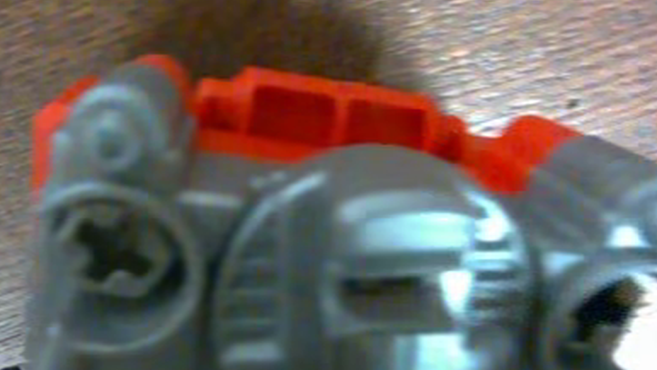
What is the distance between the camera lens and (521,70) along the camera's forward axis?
0.10m

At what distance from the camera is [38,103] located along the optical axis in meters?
0.09

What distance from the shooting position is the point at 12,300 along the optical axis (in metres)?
0.10

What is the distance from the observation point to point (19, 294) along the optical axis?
0.316 ft

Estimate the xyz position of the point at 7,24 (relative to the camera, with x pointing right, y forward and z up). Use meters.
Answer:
(-0.051, 0.083, 0.026)

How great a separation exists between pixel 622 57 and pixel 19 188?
108 millimetres

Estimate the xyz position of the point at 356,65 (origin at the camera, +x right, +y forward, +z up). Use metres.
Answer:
(0.004, 0.095, 0.020)

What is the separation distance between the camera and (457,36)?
0.317ft

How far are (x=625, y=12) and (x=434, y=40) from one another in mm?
33

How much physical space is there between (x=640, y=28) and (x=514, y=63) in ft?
0.07

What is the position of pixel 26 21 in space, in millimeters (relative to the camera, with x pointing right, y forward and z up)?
(-48, 83, 26)

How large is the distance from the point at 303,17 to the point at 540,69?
0.138 feet

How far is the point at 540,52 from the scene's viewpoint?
10.0 centimetres

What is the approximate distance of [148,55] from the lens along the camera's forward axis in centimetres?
8.8

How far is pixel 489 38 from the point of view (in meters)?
0.10

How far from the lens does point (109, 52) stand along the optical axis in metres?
0.09

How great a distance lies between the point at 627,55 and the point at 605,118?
0.01 metres
